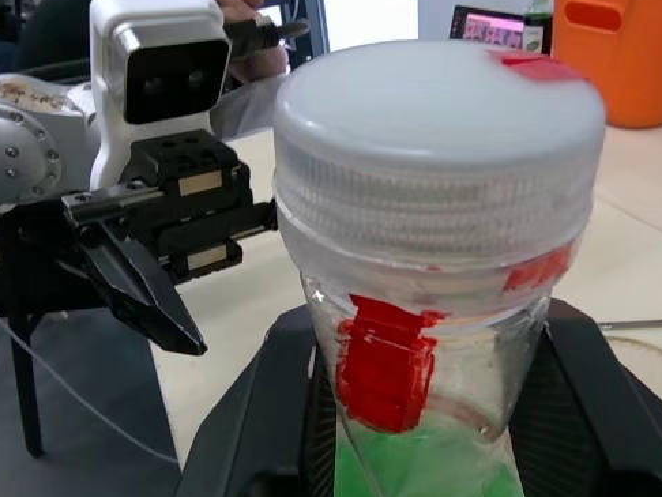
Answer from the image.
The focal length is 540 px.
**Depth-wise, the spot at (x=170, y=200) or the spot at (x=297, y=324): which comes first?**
The spot at (x=297, y=324) is nearer.

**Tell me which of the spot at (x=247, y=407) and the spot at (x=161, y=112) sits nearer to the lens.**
The spot at (x=247, y=407) sits closer.

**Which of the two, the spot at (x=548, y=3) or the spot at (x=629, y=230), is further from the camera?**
The spot at (x=548, y=3) lies farther out.

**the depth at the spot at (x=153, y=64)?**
Somewhere near 20.0 centimeters.

